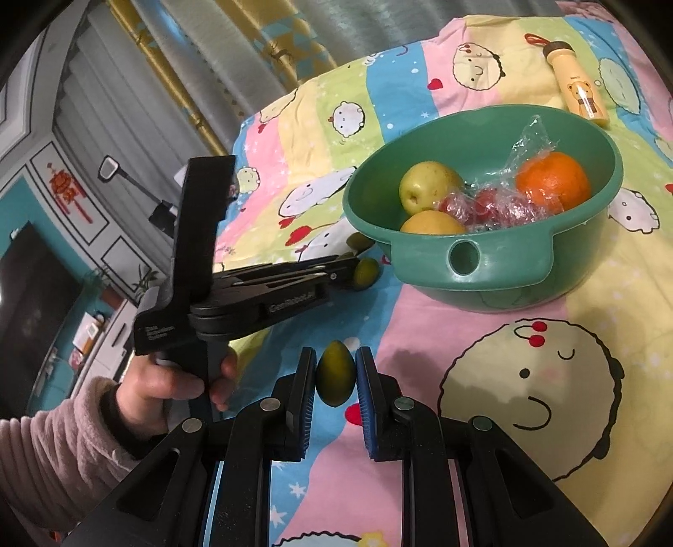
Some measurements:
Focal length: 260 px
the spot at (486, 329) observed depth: 5.2in
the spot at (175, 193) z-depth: 53.1in
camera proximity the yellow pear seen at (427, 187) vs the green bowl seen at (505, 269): The green bowl
